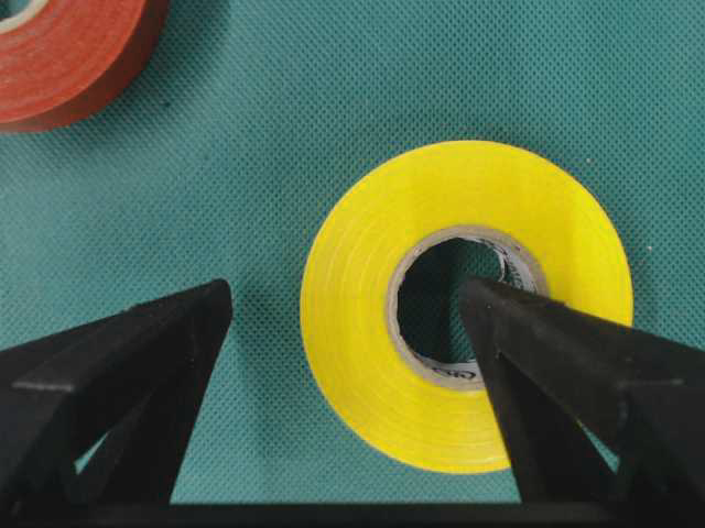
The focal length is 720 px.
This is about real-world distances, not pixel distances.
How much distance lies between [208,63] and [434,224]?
6.8cm

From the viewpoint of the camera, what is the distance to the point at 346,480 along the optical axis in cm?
17.8

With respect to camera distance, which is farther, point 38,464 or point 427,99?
point 427,99

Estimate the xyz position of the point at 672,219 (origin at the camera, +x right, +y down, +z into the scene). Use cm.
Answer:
(8.0, -1.4, 17.7)

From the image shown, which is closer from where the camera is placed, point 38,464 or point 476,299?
point 38,464

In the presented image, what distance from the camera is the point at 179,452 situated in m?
0.127

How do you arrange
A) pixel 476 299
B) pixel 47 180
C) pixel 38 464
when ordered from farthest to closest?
pixel 47 180 → pixel 476 299 → pixel 38 464

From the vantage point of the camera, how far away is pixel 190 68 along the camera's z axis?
172 mm

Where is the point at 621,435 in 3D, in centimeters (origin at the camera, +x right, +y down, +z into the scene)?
(3.2, 1.9, 8.3)

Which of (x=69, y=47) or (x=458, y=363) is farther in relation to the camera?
(x=458, y=363)

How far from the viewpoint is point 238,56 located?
0.172m

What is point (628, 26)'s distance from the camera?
174 millimetres

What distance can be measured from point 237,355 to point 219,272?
2.1 centimetres

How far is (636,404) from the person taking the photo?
0.270 feet

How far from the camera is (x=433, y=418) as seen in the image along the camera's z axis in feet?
0.523

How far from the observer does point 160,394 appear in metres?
0.130

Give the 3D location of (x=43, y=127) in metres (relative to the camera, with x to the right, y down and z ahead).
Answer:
(-0.071, -0.034, 0.165)

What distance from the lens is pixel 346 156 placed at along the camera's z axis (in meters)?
0.174

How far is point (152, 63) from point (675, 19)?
0.128 metres

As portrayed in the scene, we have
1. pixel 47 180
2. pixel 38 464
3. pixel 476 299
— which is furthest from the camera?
pixel 47 180

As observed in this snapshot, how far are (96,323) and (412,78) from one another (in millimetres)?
97

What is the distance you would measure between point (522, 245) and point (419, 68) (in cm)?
5.1

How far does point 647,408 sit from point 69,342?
3.16 inches
